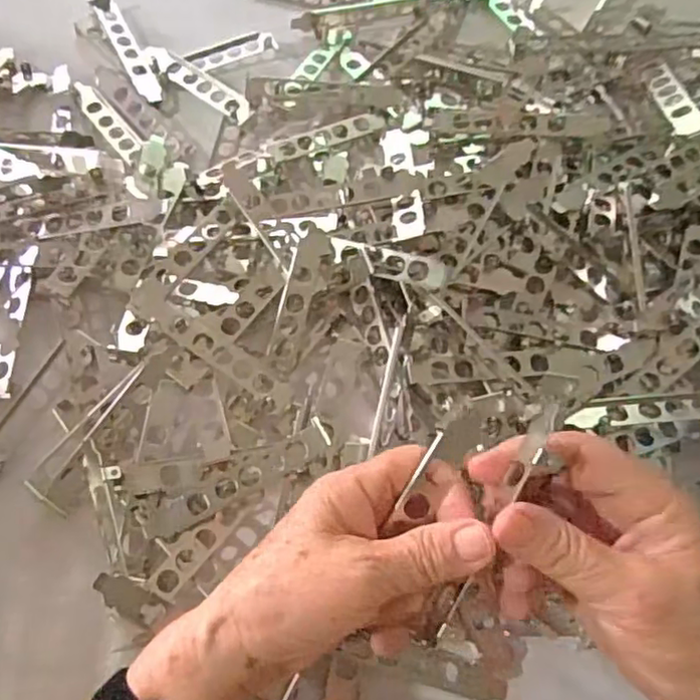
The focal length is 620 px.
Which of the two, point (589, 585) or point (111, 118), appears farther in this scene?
point (111, 118)

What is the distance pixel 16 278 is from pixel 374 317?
0.813 feet

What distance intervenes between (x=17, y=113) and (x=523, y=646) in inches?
21.00

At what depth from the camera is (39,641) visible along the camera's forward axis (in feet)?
1.051

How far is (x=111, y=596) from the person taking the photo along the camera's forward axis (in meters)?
0.310

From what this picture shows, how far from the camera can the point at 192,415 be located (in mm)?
375

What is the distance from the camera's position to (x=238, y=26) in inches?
21.65

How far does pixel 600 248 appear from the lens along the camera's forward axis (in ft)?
1.538

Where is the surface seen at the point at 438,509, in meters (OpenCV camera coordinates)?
(0.041, 0.077, 0.299)

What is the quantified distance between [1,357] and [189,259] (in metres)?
0.142

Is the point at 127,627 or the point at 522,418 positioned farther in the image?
the point at 522,418

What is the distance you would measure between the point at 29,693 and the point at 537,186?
461 mm

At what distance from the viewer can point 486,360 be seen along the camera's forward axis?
0.408 metres

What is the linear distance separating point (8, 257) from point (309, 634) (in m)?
0.332

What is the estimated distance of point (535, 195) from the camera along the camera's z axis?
1.542 feet

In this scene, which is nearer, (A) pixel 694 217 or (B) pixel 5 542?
(B) pixel 5 542

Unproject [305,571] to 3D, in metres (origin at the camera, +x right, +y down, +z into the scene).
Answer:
(-0.019, 0.095, 0.257)

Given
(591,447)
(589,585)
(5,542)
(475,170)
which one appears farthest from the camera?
(475,170)

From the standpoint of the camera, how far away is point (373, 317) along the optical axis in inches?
16.87

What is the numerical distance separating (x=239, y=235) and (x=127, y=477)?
0.190m

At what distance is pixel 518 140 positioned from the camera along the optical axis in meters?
0.499

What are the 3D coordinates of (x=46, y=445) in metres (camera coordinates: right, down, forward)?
(-0.194, 0.061, 0.370)

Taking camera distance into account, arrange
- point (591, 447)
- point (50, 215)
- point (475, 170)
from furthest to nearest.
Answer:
point (475, 170) → point (50, 215) → point (591, 447)
